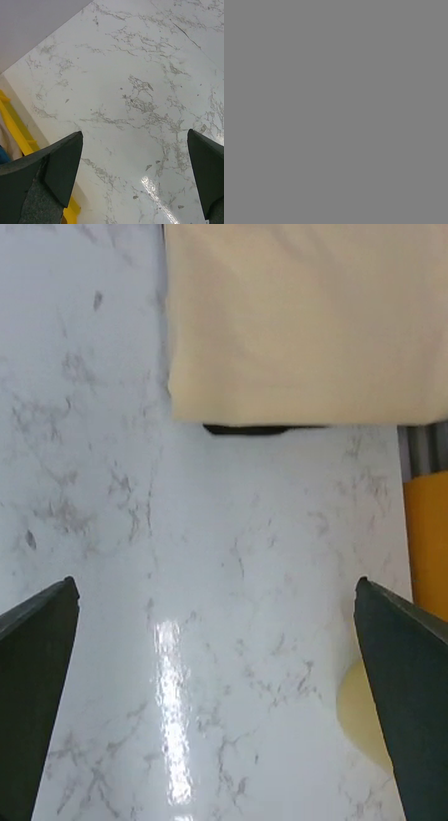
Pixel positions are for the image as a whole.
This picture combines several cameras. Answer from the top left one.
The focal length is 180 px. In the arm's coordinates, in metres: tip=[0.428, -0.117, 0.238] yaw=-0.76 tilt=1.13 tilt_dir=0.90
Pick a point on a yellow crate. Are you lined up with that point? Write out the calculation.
Yellow crate: at (12, 126)
Going straight down, the gripper lands at: (154, 148)
Gap right in the picture: about -0.262 m
Gap up in the picture: about 0.039 m
Picture right, in the arm's axes = (cos(yaw), sin(yaw)) = (cos(-0.76), sin(-0.76)) = (0.725, -0.689)
Picture up, in the arm's axes = (-sin(yaw), cos(yaw)) = (0.689, 0.725)
Move = gap right * picture right + gap up * picture up = -0.262 * (0.725, -0.689) + 0.039 * (0.689, 0.725) = (-0.163, 0.209) m
Target = tip + move = (0.428, -0.117) + (-0.163, 0.209) = (0.265, 0.092) m
Distance to move = sqrt((-0.163)^2 + 0.209^2) = 0.265 m
Lined up (within 0.02 m)? 0.265 >= 0.02, so no
